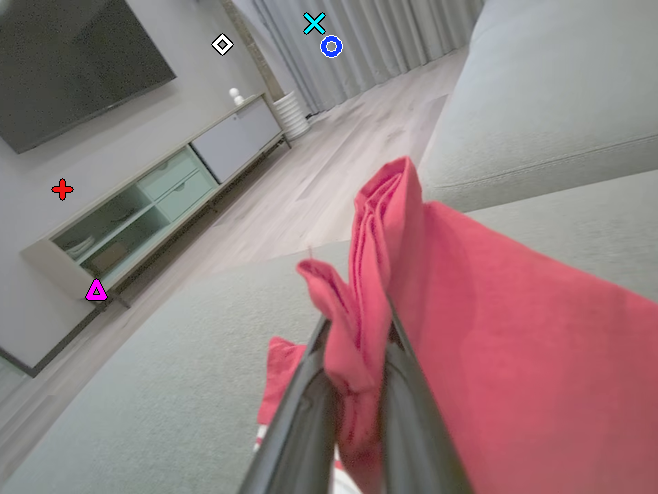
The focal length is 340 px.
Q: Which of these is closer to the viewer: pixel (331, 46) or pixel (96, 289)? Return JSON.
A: {"answer": "pixel (96, 289)"}
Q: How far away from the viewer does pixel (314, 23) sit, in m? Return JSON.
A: {"answer_m": 3.46}
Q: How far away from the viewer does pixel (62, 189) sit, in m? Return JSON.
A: {"answer_m": 2.00}
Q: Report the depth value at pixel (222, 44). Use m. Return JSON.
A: {"answer_m": 3.09}
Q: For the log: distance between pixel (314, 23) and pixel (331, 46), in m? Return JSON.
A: {"answer_m": 0.25}
